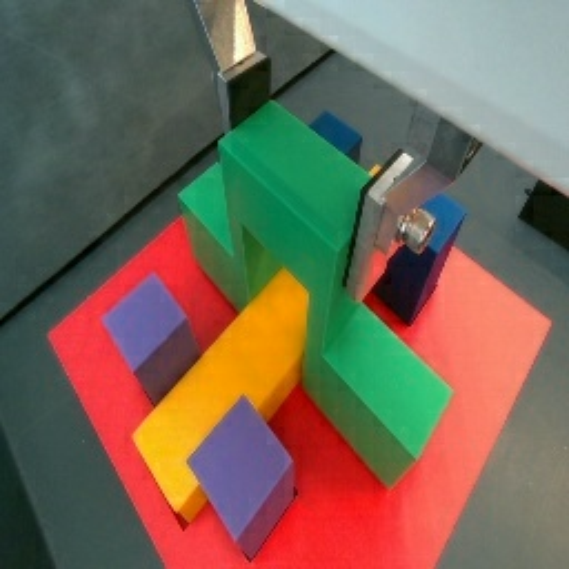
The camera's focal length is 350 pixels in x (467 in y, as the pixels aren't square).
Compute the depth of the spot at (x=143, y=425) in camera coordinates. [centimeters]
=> About 17.0 centimeters.
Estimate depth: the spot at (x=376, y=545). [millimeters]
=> Its depth is about 167 millimeters.
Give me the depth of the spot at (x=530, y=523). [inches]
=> The spot at (x=530, y=523) sits about 8.5 inches away.
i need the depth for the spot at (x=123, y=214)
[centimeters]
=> It's about 33.7 centimeters away.
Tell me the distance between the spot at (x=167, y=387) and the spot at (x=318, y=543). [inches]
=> roughly 3.7 inches
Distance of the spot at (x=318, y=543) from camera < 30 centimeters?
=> yep
